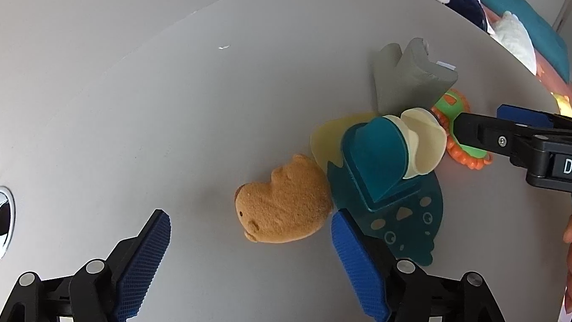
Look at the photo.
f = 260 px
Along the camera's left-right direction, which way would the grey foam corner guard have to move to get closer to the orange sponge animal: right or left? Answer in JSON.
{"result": "left"}
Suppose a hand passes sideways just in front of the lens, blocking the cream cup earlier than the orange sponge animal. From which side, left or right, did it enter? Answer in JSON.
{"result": "right"}
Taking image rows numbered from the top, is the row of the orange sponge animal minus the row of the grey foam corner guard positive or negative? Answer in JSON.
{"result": "positive"}
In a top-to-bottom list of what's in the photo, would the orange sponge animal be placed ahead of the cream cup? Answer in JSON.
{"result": "no"}
